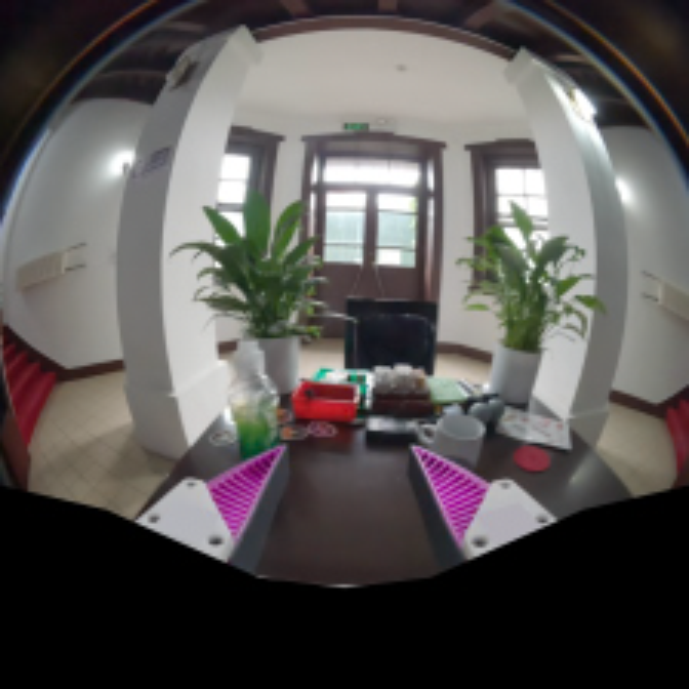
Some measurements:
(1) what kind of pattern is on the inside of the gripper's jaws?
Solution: pink-purple ridges or stripes
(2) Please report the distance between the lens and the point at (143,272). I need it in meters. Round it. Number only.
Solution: 1.1
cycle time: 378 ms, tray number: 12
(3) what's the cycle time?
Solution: 378 ms
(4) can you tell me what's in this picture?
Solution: a gripper's two jaws reach over a dark table holding a mug, a bottle, a red box and two potted plants, with a chair, windows and a wooden door behind.
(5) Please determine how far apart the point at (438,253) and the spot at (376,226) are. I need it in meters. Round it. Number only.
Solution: 1.0
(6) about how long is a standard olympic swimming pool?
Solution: it's 50 meters long.
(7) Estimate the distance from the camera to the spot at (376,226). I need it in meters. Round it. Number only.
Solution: 3.6
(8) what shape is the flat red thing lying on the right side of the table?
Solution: round, like a disc
